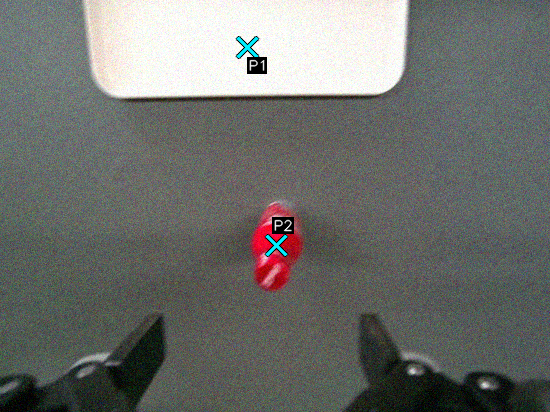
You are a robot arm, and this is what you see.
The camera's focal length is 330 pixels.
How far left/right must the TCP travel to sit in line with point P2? Right by 7 millimeters
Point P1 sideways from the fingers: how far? Left by 31 millimeters
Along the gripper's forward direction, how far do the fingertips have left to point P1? 280 millimeters
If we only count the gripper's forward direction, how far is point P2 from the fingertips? 153 millimeters
